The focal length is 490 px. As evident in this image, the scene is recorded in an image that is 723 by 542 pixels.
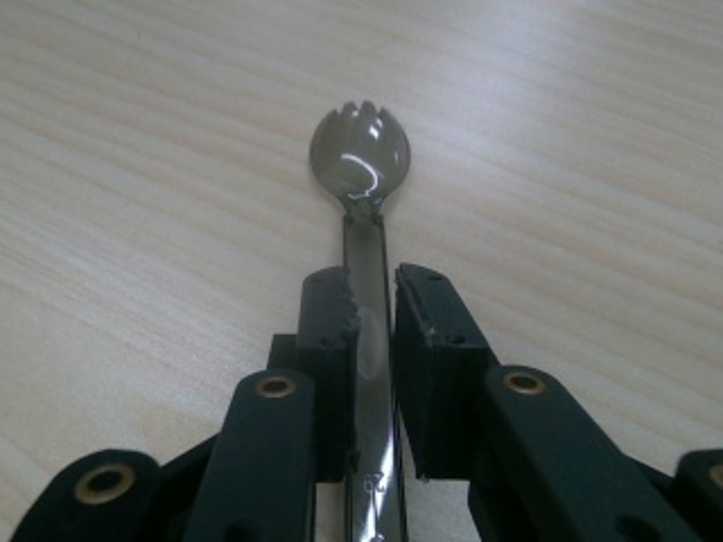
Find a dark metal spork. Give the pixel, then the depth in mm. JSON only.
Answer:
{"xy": [355, 154], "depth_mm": 143}

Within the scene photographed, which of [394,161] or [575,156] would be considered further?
[575,156]

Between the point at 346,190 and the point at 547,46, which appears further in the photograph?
the point at 547,46

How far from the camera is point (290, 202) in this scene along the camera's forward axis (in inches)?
5.76

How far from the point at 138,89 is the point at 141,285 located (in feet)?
0.260

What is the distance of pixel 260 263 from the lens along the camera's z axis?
0.441ft

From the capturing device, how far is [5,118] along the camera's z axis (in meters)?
0.151

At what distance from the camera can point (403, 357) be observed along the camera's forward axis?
90 mm

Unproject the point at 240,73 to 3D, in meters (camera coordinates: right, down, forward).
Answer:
(-0.044, -0.071, 0.174)

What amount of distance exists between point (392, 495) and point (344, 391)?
2.1cm

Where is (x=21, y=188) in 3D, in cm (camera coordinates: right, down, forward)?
(-10.1, -2.4, 13.8)

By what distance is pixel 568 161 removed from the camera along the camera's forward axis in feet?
0.553

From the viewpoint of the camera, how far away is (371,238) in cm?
12.4

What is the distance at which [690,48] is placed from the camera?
0.210 metres

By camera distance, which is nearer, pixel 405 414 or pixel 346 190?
pixel 405 414

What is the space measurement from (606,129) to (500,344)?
9.8cm

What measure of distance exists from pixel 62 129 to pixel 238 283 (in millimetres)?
83

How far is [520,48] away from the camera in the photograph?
0.198 m
